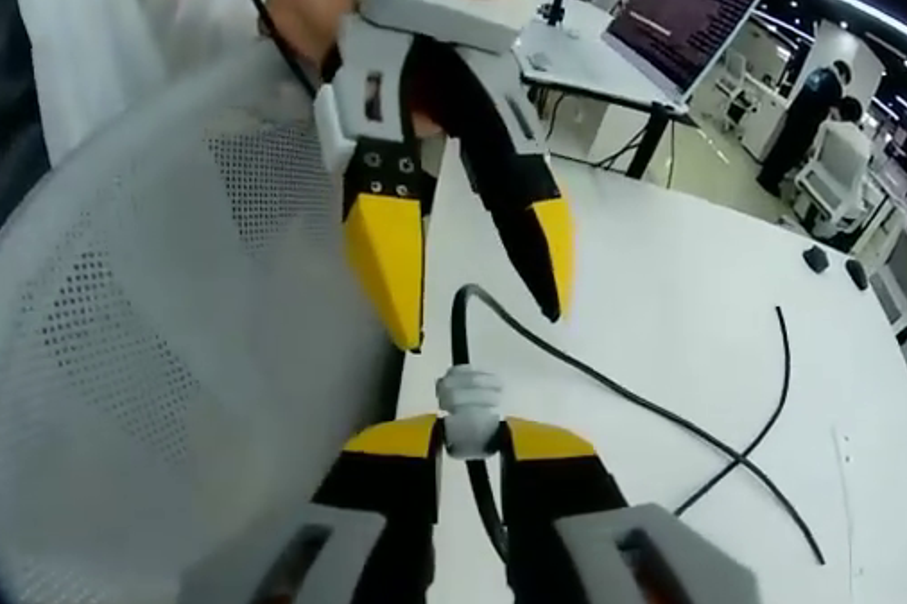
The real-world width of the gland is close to 0.8 inches.
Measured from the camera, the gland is 4.7 inches away.
